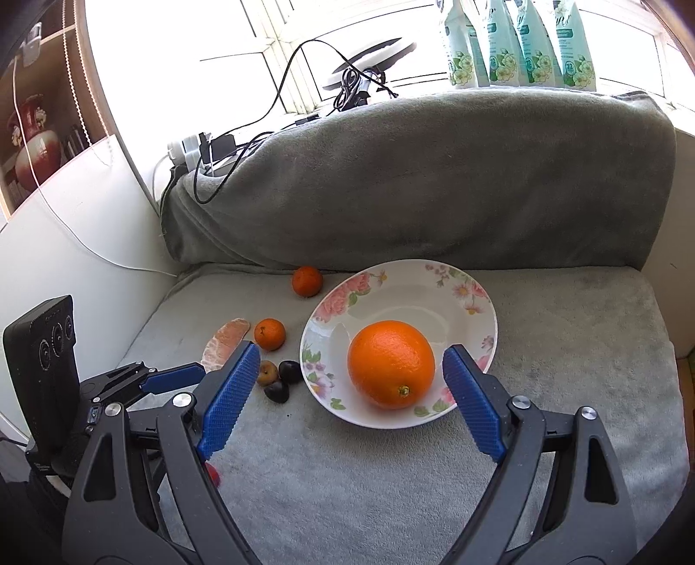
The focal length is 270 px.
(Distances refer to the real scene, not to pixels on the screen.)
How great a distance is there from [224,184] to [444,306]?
0.29 meters

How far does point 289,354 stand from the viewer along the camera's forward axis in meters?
0.28

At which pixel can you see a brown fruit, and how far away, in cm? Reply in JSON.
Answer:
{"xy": [266, 373], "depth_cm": 24.6}

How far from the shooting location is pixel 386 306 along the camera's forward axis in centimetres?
27.9

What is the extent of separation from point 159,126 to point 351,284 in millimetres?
598

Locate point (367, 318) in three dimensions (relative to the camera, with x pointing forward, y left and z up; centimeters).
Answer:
(27.7, -1.9, -4.5)

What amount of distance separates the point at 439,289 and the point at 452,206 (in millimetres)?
85

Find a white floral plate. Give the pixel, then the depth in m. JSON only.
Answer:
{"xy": [434, 278], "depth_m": 0.266}

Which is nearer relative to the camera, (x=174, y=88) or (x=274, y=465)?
(x=274, y=465)

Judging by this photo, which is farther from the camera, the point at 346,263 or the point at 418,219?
the point at 346,263

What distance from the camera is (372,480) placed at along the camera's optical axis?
15.6cm

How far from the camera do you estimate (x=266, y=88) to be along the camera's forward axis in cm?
81.1

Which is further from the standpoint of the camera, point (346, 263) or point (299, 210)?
point (346, 263)

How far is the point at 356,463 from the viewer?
0.17 m

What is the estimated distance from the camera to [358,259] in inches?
13.35

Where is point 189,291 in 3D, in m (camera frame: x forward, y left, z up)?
(0.473, 0.323, -0.035)

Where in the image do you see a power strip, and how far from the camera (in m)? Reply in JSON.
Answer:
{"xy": [203, 148], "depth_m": 0.380}

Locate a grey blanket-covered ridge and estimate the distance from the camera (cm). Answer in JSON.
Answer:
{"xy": [434, 183], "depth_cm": 23.7}

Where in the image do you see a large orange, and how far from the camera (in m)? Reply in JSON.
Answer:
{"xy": [391, 363], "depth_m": 0.164}

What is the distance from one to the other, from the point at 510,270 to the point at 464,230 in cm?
7.6

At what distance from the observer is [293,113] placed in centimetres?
92.5

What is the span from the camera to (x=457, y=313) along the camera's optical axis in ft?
0.76

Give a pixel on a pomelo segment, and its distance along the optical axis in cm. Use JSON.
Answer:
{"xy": [223, 343], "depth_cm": 30.9}
